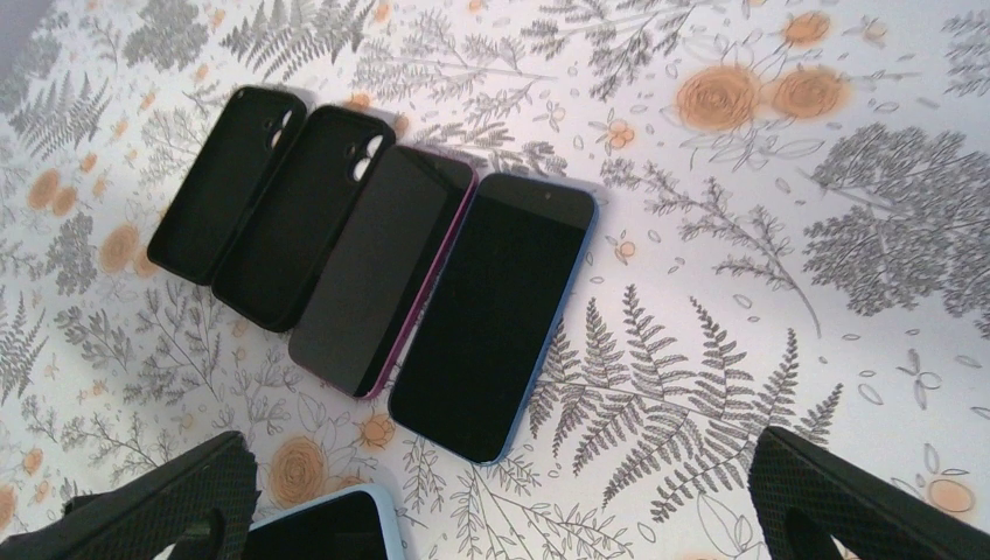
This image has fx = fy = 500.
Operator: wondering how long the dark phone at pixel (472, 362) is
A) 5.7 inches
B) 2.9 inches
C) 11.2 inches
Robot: A
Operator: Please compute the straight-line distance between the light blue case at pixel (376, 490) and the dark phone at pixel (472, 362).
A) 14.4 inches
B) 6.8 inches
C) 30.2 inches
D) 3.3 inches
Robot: D
